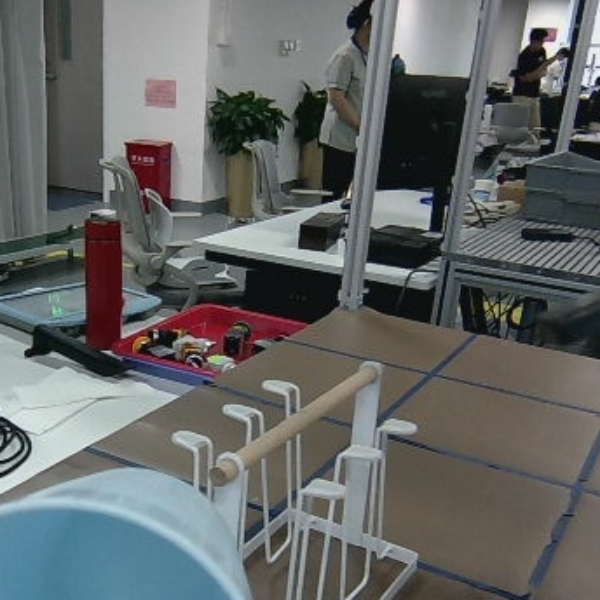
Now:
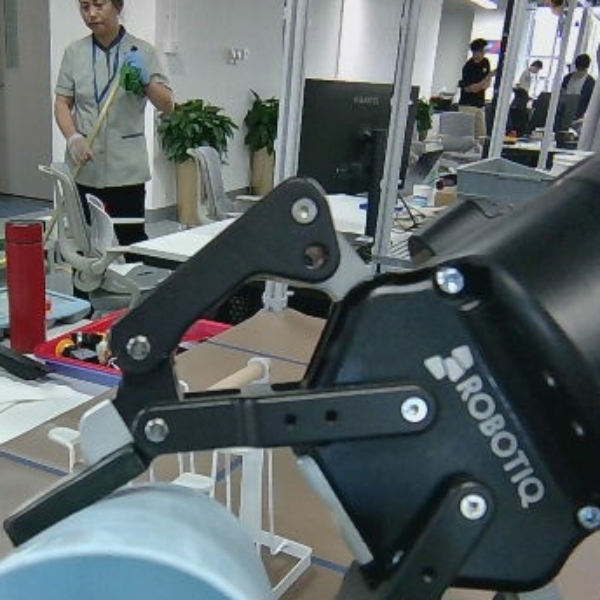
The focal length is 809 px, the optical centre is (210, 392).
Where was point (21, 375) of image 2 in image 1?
[100, 372]
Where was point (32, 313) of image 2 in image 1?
[108, 309]
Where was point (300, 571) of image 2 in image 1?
[407, 576]
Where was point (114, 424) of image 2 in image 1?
moved
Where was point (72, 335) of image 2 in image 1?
[148, 332]
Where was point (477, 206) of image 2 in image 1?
moved
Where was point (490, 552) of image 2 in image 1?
moved
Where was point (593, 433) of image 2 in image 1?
moved
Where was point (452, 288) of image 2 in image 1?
moved
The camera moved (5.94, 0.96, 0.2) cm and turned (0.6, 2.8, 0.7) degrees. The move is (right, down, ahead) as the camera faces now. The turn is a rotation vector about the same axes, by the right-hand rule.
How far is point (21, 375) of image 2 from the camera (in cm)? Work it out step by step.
In image 1: (100, 372)
Lens distortion: small
With the camera's turn undone = (100, 372) rotated by (-0.6, -2.8, -0.7) degrees = (59, 382)
Disparity in x = 59 − 21 = 38 px
Pixels from centre = 59 − 210 = -151 px
Depth = (focal length × move right − pixels from centre × move ahead) ÷ disparity = (809 × 5.94 − (-151) × 0.2) ÷ 38 = (4805.46 − (-30.2)) ÷ 38 = 4835.66 ÷ 38 = 127.3 cm
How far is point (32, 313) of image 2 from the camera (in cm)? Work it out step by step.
In image 1: (108, 309)
Lens distortion: small
With the camera's turn undone = (108, 309) rotated by (-0.6, -2.8, -0.7) degrees = (67, 318)
Disparity in x = 67 − 32 = 35 px
Pixels from centre = 67 − 210 = -143 px
Depth = (focal length × move right − pixels from centre × move ahead) ÷ disparity = (809 × 5.94 − (-143) × 0.2) ÷ 35 = (4805.46 − (-28.6)) ÷ 35 = 4834.06 ÷ 35 = 138.1 cm
